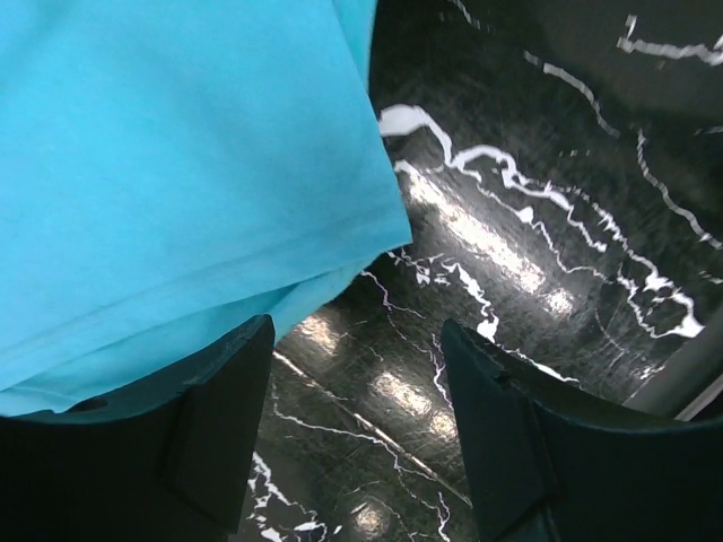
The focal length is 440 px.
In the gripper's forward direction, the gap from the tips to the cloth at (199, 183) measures 3.0 in.
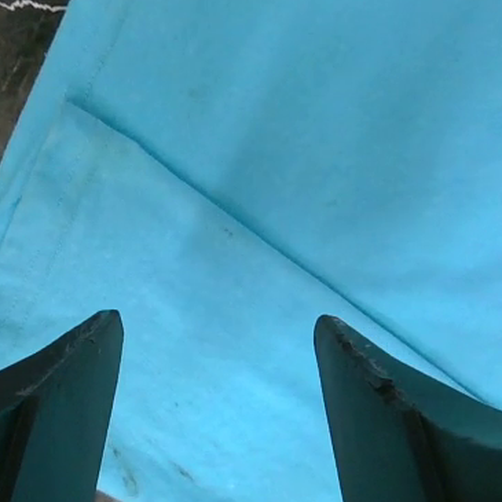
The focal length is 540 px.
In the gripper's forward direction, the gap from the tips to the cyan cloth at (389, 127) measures 2.7 in.
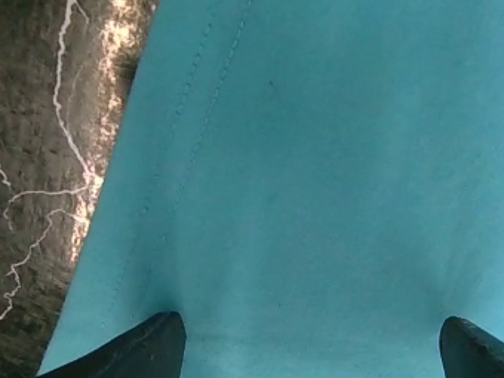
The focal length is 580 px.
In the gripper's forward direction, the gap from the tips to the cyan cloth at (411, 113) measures 1.2 in.
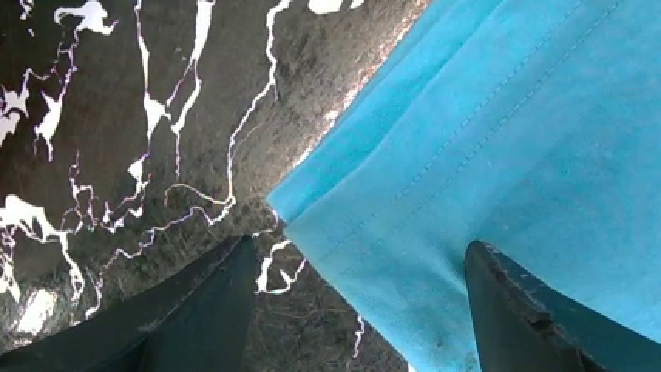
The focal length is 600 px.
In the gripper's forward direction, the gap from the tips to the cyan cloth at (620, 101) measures 0.7 in.
